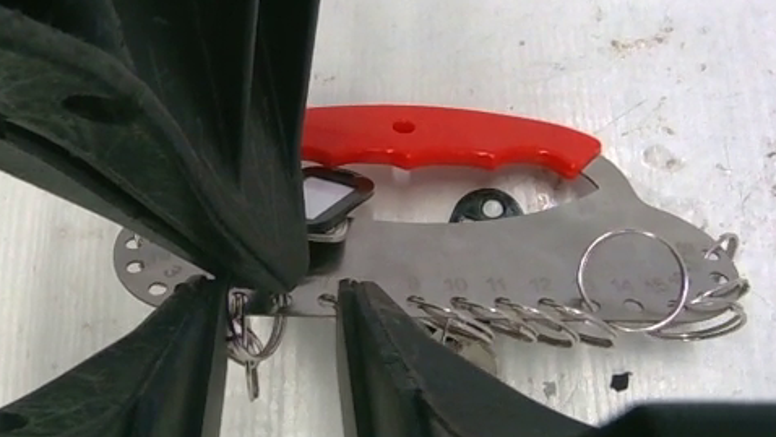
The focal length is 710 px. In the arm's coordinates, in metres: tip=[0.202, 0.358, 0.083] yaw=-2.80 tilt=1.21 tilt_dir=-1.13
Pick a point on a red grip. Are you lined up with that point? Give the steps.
Red grip: pixel (440, 138)
Spot straight below the gripper: (281, 296)
Offset right in the picture ≈ 0.034 m
Offset up in the picture ≈ 0.055 m
Picture right, in the arm's axes = (cos(yaw), sin(yaw)) = (cos(-2.80), sin(-2.80)) = (-0.942, -0.335)
Picture up, in the arm's axes = (-sin(yaw), cos(yaw)) = (0.335, -0.942)
Move = offset right × picture right + offset up × picture up = 0.034 × (-0.942, -0.335) + 0.055 × (0.335, -0.942) = (-0.014, -0.063) m
Target = tip + move = (0.202, 0.358) + (-0.014, -0.063) = (0.188, 0.295) m
Length of the move = √((-0.014)² + (-0.063)²) = 0.065 m
Lined up (within 0.02 m)? 0.065 ≥ 0.02, so no
